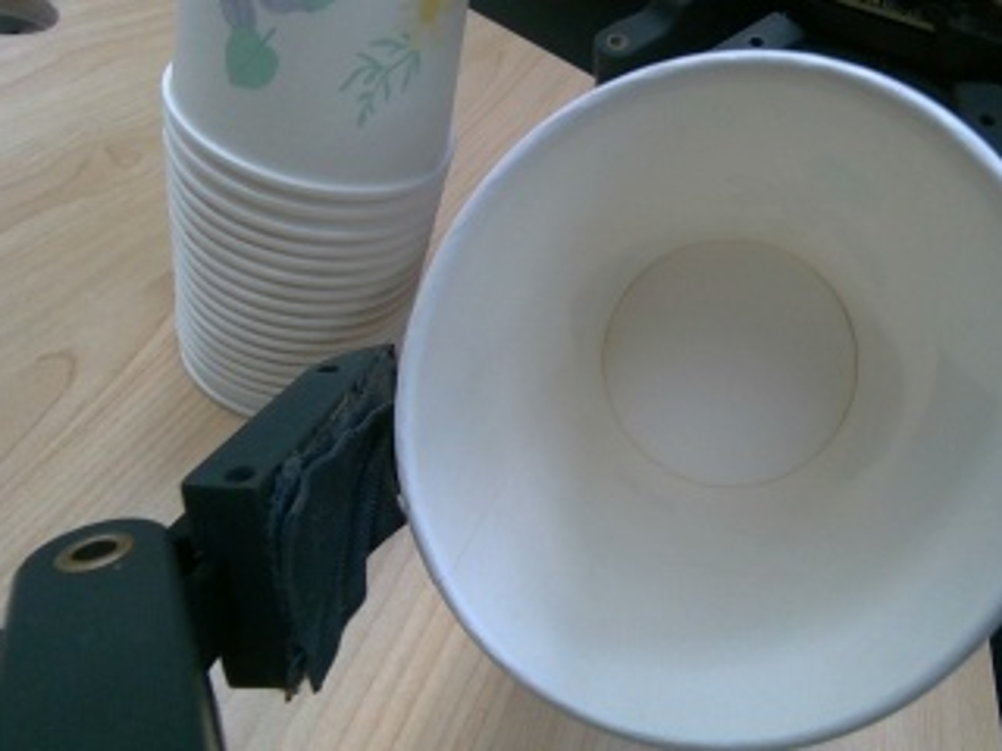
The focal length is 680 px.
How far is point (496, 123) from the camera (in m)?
0.40
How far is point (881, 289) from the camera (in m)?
0.10
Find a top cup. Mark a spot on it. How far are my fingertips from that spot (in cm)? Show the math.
Where the fingertips would meet: pixel (655, 420), depth ≈ 11.4 cm
Top cup: pixel (308, 79), depth ≈ 14.4 cm
Forward = object depth − fingertip depth = 14.4 − 11.4 = 3.0 cm
Right of the fingertips ≈ -7.1 cm
Down from the fingertips ≈ -7.1 cm
Straight-line distance = √(forward² + right² + down²) = √(3.0² + (-7.1)² + (-7.1)²) = 10.5 cm
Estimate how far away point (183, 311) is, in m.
0.21
